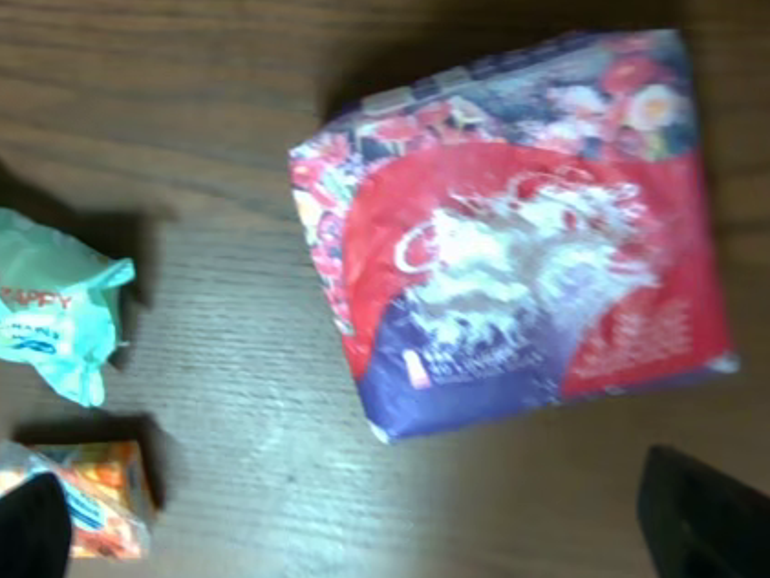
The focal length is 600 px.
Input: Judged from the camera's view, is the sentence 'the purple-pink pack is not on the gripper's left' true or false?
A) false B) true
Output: B)
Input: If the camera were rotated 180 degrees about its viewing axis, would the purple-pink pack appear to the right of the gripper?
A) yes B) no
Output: B)
